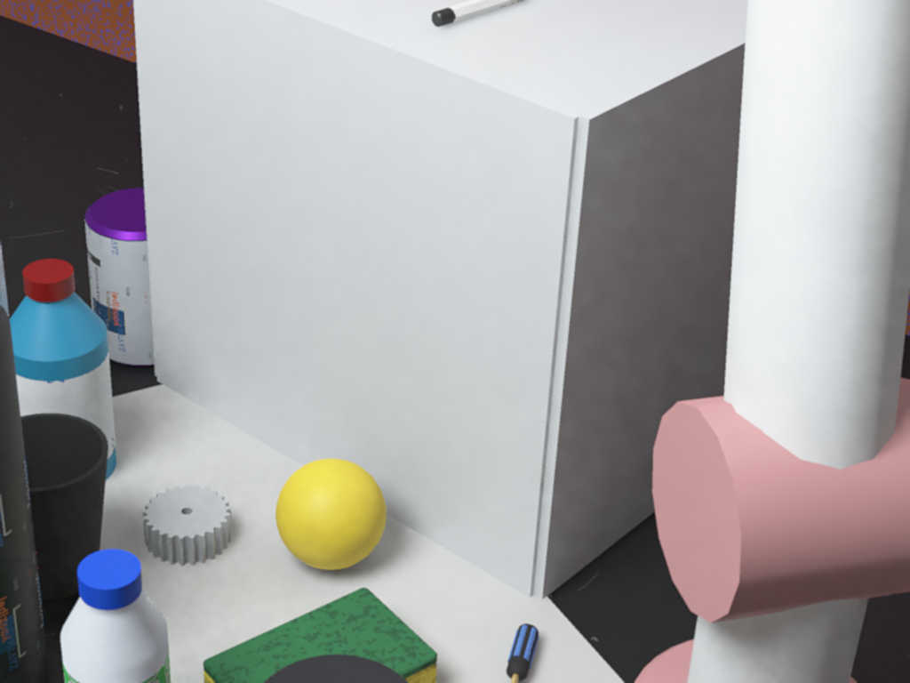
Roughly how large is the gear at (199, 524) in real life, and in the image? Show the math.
True size ≈ 5.2 cm
Endpoints: (144, 526), (230, 524)
Apparent size = √((230 - 144)² + (526 - 524)²) = 86 px
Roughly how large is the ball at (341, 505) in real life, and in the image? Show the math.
True size ≈ 6.5 cm
Endpoints: (284, 544), (376, 483)
Apparent size = √((376 - 284)² + (544 - 483)²) = 110 px
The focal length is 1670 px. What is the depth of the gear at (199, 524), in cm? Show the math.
Distance = focal length × true size / apparent size = 1670 × 5.2 / 86 = 101.0 cm
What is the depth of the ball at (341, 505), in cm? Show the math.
Distance = focal length × true size / apparent size = 1670 × 6.5 / 110 = 98.7 cm
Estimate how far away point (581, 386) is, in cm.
93.7
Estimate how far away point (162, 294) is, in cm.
113.5
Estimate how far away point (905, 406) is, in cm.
77.8
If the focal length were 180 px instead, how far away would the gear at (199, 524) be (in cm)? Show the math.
Distance = focal length × true size / apparent size = 180 × 5.2 / 86 = 10.9 cm
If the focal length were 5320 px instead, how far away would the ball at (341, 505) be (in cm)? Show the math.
Distance = focal length × true size / apparent size = 5320 × 6.5 / 110 = 314.4 cm
